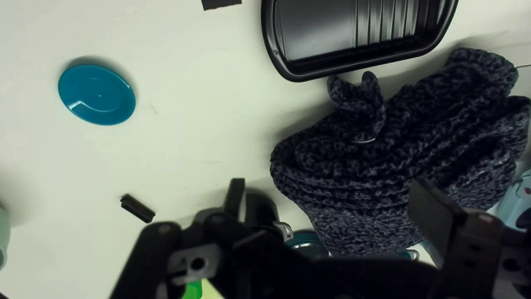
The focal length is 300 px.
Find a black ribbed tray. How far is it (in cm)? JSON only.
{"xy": [323, 33], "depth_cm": 42.3}
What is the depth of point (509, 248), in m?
0.11
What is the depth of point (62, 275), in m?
0.67
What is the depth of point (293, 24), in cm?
41.1
